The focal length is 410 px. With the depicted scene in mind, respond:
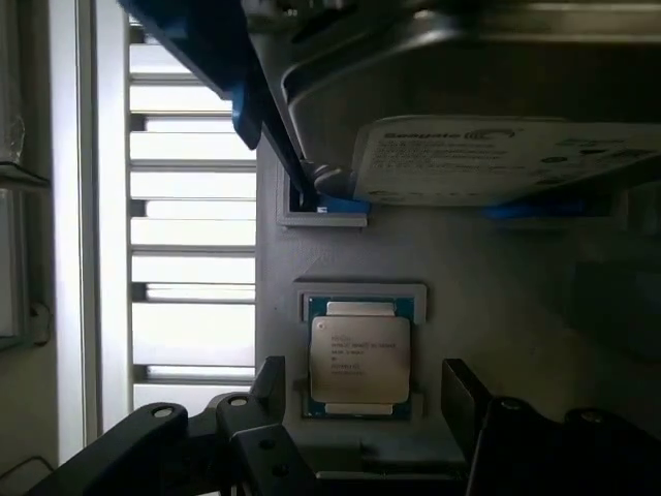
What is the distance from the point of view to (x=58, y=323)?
0.193 m

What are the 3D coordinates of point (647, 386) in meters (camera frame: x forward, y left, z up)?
(0.180, -0.142, -0.060)

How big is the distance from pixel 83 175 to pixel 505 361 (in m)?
0.214

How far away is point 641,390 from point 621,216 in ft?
0.299

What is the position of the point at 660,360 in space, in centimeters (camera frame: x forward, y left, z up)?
(13.4, -11.1, -3.6)

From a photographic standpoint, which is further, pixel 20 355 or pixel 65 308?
pixel 20 355

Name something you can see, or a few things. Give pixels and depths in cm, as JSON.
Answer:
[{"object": "grey holder", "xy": [418, 300], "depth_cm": 17.3}, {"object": "cpu", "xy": [362, 357], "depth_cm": 17.2}]

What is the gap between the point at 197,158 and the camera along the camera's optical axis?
0.623ft

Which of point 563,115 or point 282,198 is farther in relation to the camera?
point 282,198

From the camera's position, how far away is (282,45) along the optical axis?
0.150 feet

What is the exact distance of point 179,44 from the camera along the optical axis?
0.136 ft

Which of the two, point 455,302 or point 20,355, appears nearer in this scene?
point 455,302

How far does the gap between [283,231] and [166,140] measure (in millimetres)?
71

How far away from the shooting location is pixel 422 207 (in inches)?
7.10

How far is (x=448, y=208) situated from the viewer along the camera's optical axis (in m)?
0.180

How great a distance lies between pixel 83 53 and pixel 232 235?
11.1 centimetres

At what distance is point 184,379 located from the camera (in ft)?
0.644

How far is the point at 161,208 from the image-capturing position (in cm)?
19.2
